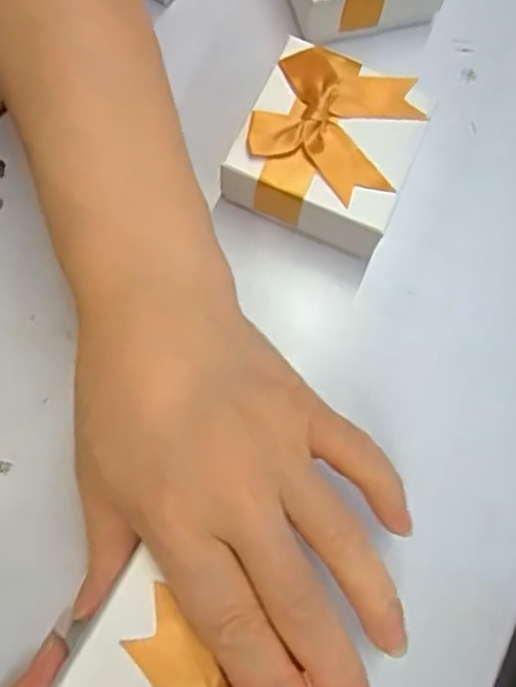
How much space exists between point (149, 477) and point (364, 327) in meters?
0.12

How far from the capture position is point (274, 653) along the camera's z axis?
211 millimetres

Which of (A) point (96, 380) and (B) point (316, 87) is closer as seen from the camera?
(A) point (96, 380)

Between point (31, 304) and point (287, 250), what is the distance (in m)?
0.11

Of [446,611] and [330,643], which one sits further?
[446,611]

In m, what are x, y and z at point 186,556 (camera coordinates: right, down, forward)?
(-0.021, 0.060, 0.212)

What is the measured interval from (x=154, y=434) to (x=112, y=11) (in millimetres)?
138

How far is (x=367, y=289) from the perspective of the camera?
0.30m

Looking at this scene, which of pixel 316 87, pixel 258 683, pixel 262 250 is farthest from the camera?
pixel 262 250

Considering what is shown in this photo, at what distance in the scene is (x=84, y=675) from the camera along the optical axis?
0.699ft

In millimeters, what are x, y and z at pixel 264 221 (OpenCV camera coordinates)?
(3, -56, 296)

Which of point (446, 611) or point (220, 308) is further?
point (446, 611)

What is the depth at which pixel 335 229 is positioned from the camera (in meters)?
0.29

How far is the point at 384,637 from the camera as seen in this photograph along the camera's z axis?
231 millimetres

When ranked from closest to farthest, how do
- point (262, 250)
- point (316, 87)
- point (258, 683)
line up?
point (258, 683)
point (316, 87)
point (262, 250)

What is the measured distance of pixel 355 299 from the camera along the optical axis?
29.8 cm

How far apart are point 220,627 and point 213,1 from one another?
0.27m

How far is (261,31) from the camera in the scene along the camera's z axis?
318 mm

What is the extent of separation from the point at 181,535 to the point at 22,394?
103 mm

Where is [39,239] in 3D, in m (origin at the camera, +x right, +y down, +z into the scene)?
(-0.095, -0.047, 0.292)

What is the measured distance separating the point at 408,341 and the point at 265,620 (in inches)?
5.24

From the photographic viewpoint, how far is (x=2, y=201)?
292 millimetres

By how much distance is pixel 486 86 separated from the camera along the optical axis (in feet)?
1.04
